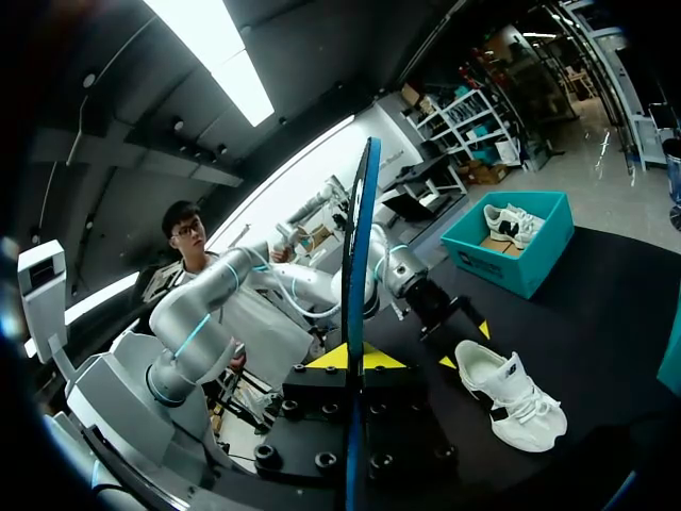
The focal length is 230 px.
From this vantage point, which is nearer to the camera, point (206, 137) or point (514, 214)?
point (514, 214)

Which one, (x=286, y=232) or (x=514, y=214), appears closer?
(x=514, y=214)

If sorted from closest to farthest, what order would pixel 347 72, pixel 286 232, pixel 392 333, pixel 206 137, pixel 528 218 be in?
pixel 528 218, pixel 392 333, pixel 286 232, pixel 206 137, pixel 347 72

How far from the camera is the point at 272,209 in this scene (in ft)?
14.598

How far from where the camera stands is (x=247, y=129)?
3.184 meters

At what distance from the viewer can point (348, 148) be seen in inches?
170.22

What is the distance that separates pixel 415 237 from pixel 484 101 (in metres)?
2.727

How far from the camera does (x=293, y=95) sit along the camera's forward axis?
10.440 ft

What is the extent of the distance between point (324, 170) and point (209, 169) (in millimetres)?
2370

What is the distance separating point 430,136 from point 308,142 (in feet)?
8.807

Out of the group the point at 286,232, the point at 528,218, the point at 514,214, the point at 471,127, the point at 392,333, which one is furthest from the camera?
the point at 471,127

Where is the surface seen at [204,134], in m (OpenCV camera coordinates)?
(-2.248, -1.877, 2.324)

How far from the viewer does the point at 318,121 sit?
410.5cm

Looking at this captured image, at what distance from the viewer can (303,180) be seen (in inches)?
172.89

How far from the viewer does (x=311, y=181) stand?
4406mm

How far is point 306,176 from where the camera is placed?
14.371 ft

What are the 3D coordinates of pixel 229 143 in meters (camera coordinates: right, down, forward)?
(-2.294, -2.129, 3.114)

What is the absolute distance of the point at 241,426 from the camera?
2095 millimetres

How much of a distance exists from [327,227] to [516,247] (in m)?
4.175

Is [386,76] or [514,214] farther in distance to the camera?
[386,76]

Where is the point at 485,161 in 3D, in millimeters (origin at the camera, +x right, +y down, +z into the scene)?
(2206, -1732, 3108)

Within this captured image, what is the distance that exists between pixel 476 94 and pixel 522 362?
11.389 ft

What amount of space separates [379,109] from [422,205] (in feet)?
13.718
